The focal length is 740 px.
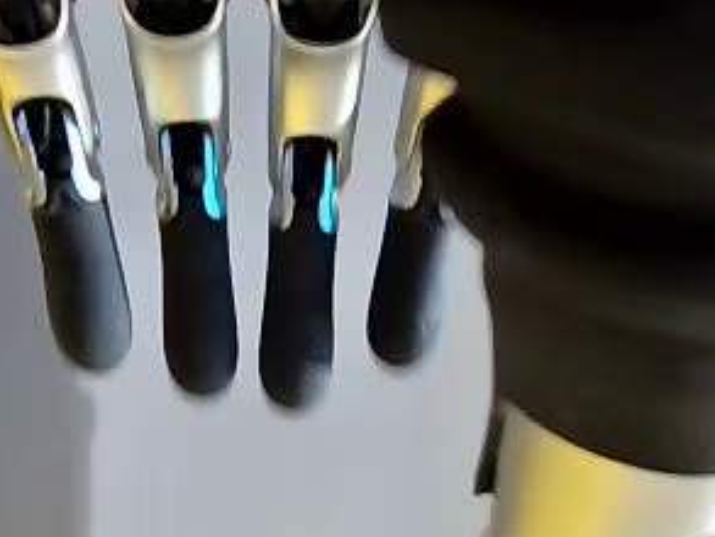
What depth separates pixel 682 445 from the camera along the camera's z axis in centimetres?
8.8

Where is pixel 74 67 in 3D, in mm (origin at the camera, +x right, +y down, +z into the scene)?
(-45, -32, 119)

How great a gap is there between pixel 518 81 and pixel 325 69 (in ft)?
0.250

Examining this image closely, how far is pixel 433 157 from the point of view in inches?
3.29

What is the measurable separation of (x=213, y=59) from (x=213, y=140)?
0.055 feet

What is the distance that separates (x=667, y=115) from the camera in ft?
0.186

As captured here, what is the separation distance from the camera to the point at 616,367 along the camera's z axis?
3.33 inches

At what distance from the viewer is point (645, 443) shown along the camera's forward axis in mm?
89

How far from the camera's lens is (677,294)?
65 mm

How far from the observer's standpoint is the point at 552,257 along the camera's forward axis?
70 mm

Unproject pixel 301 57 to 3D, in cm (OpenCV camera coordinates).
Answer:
(-1.0, -3.6, 13.3)

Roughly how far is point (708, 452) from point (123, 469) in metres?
0.722

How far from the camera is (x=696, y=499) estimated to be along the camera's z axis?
0.454 feet

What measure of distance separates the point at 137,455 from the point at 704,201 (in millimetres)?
747

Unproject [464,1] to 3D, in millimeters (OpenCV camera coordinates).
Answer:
(9, -21, 64)

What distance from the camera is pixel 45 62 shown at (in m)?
0.113
